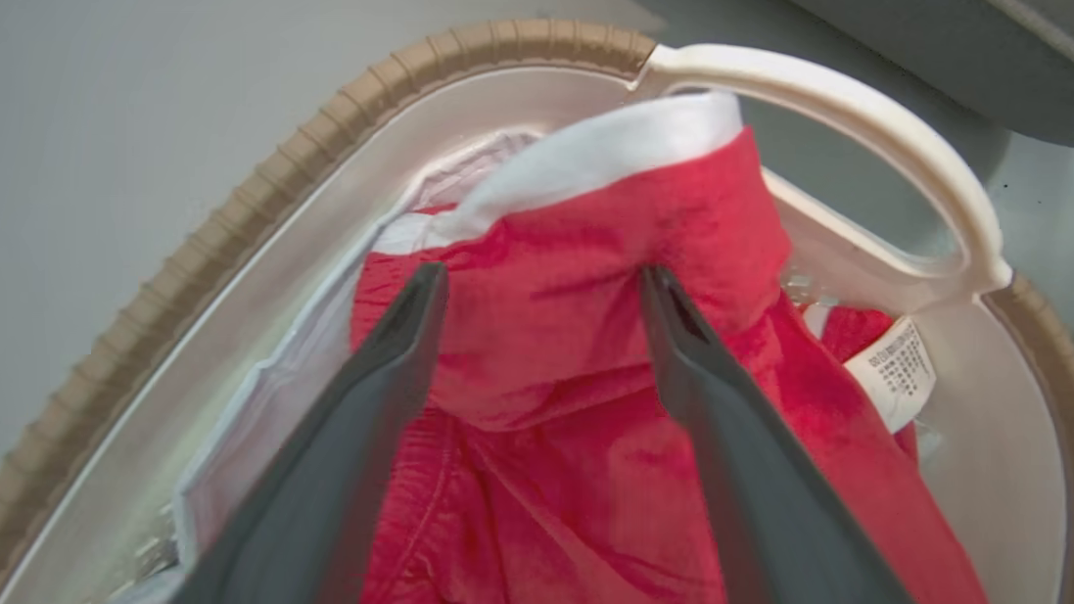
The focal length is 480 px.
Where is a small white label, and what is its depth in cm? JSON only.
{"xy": [893, 369], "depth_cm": 15.1}
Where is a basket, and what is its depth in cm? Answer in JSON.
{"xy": [62, 526], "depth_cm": 9.5}
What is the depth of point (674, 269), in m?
0.105
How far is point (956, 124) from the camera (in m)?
0.343
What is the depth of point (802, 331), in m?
0.144
